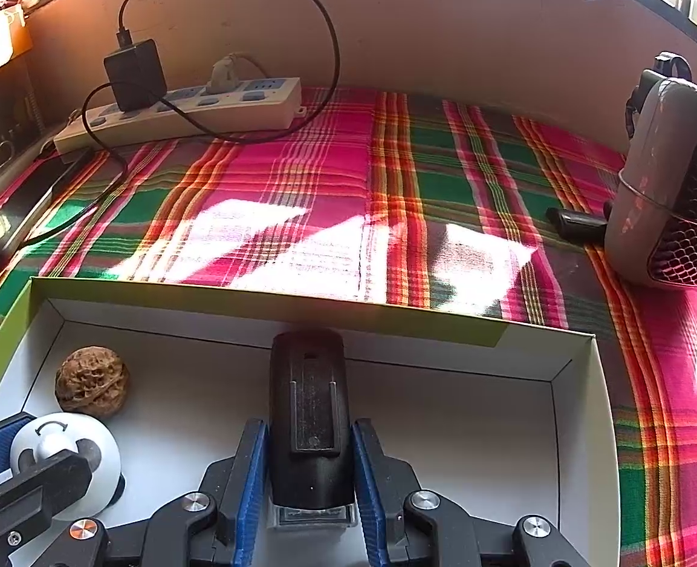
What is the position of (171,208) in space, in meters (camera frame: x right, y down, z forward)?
(-0.108, -0.050, 0.211)

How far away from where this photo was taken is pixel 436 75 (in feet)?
1.12

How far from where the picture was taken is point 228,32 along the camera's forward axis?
323mm

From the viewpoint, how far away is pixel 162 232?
0.641 feet

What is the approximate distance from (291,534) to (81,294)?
13.0 cm

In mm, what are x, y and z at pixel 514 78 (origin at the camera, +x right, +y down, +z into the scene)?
(180, -221, 324)

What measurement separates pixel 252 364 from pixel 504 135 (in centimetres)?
29.8

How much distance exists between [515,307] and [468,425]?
6.9cm

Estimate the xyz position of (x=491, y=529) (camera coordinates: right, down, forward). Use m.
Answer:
(0.035, 0.054, 0.067)

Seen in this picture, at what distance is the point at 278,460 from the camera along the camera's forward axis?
0.10m

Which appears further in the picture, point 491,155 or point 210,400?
point 491,155

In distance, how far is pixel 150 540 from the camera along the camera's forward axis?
2.08 inches

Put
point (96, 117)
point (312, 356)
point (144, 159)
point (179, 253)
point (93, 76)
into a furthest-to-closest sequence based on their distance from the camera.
point (93, 76) > point (96, 117) > point (144, 159) > point (179, 253) > point (312, 356)

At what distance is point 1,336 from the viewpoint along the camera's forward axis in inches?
4.21

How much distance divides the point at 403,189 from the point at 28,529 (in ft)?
0.81

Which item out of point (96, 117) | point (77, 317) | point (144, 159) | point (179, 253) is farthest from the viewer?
point (96, 117)

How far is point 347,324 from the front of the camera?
127 mm

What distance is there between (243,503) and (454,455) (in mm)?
79

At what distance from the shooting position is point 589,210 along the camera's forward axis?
23.7 cm

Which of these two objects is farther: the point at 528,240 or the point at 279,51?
the point at 279,51

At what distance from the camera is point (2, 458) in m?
0.08

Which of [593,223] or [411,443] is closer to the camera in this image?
[411,443]

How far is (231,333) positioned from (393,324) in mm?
62
